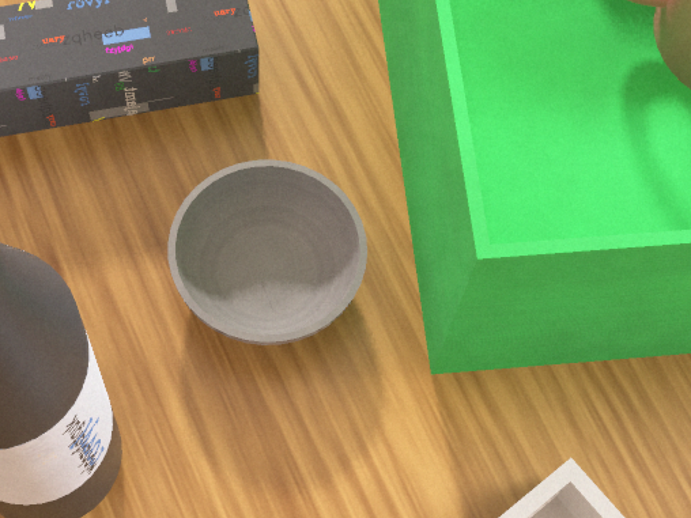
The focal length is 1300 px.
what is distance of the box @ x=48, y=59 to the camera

Depth: 54.5 cm.

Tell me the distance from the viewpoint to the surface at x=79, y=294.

It's roughly 54.4 cm from the lens.

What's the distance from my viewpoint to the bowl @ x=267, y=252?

Estimated at 55.3 cm.

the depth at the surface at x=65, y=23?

Around 55.2 cm.

